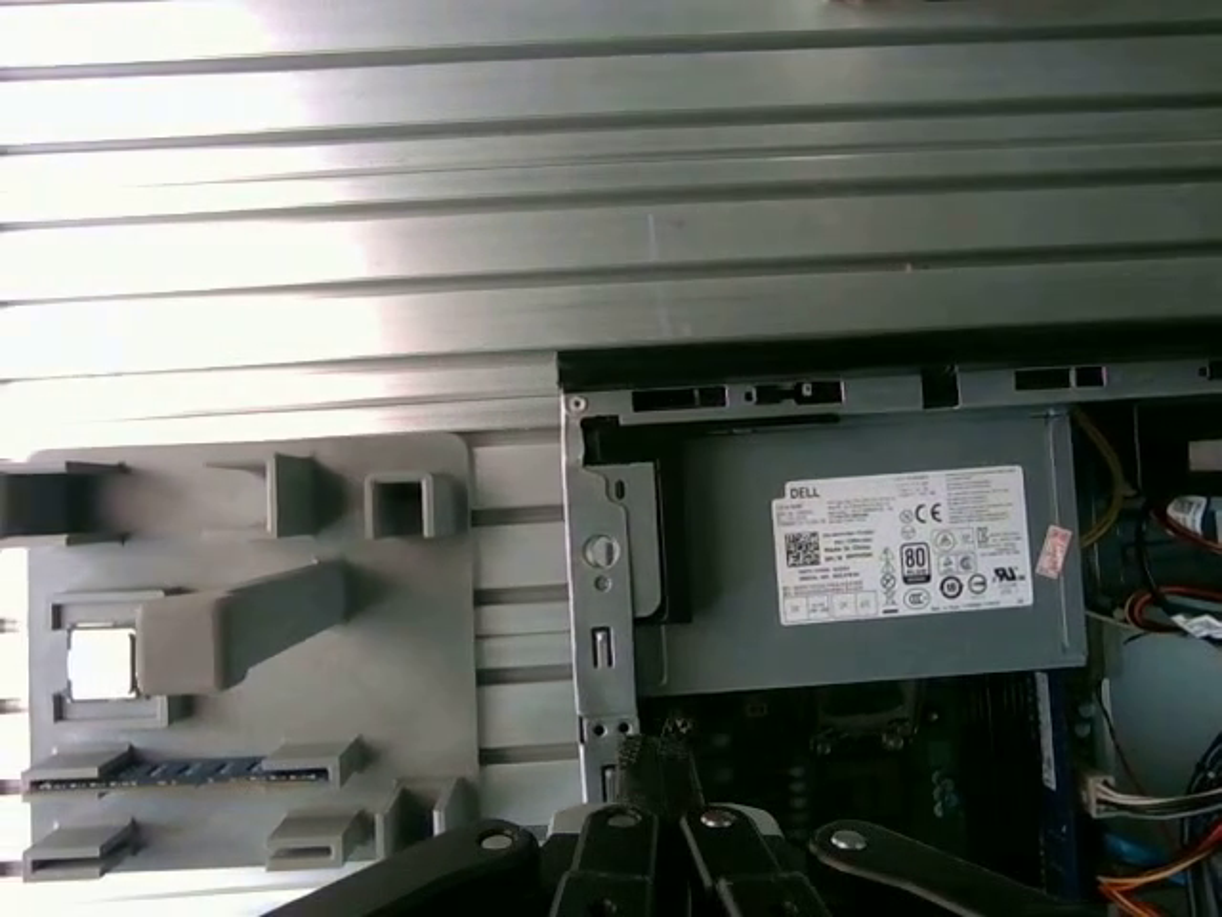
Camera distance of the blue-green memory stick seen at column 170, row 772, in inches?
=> about 13.9 in
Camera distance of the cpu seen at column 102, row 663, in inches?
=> about 14.0 in
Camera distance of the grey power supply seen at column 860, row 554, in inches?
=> about 8.9 in
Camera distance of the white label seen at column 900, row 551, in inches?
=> about 8.9 in
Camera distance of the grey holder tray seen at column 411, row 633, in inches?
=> about 14.7 in
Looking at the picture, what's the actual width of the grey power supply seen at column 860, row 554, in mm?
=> about 79 mm
